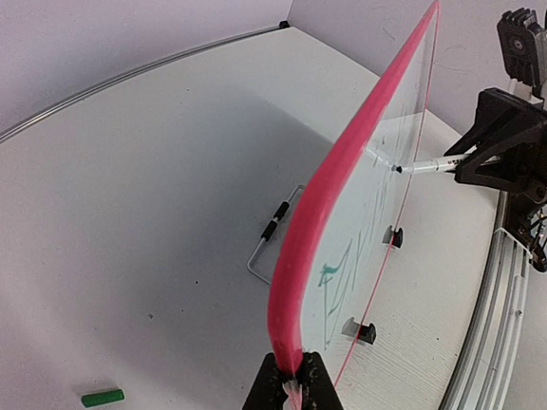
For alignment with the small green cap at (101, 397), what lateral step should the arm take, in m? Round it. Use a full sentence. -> Laterally, the small green cap at (101, 397) lies away from the gripper tips by 0.18 m left.
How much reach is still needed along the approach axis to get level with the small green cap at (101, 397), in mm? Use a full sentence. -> Measured along the approach axis, the fingertips are short of the small green cap at (101, 397) by 60 mm.
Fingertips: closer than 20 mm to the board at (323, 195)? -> No.
